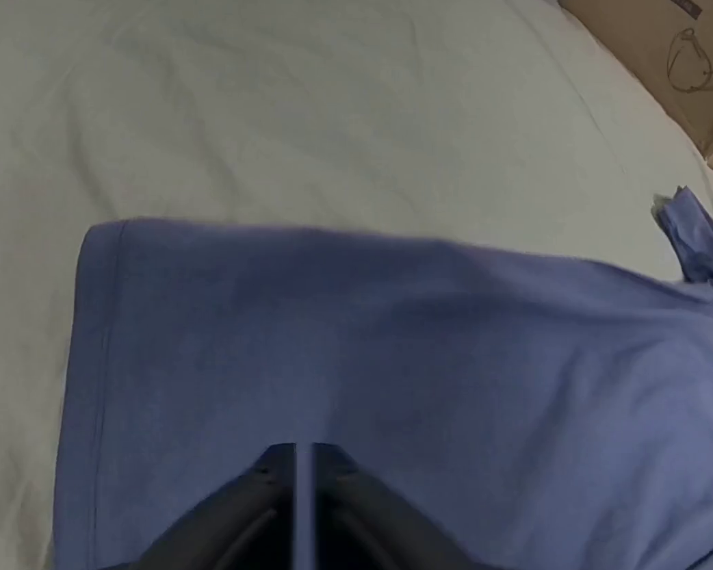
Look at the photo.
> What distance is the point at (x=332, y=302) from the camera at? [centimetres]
16.6 centimetres or so.
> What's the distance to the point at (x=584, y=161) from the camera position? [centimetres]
It's about 30.6 centimetres away.
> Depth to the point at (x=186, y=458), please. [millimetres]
Looks like 125 millimetres.
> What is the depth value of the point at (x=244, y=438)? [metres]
I'd estimate 0.134 metres.
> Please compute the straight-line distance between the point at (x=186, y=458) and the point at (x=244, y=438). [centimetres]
approx 2.3 centimetres
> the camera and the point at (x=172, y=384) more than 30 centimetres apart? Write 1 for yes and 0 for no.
0
